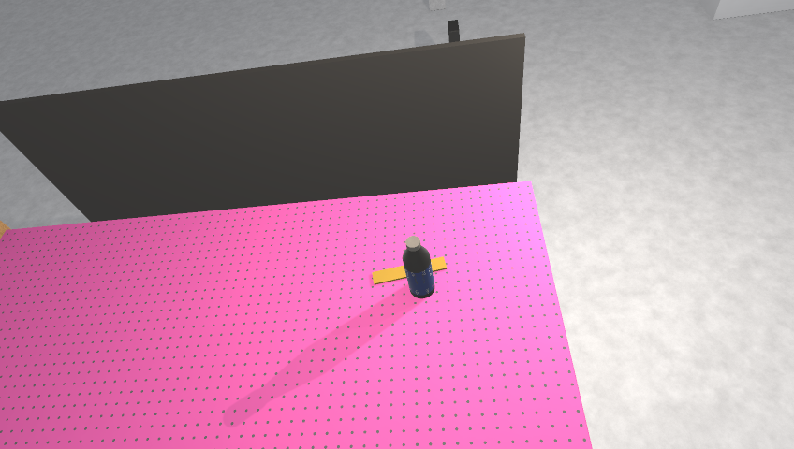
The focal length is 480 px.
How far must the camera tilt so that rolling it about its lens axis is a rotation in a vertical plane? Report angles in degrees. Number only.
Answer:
50
